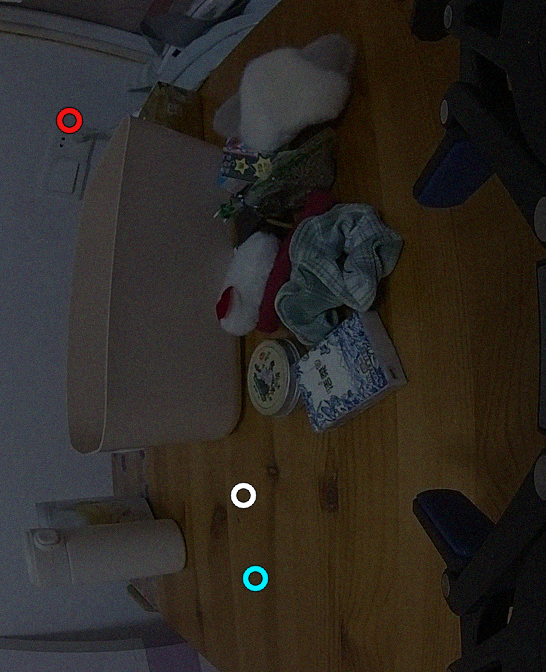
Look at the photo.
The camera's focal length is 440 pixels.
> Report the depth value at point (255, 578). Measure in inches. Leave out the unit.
13.0
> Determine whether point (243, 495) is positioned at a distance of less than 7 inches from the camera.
No
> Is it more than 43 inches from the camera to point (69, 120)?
No
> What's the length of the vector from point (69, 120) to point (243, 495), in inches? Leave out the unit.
31.5
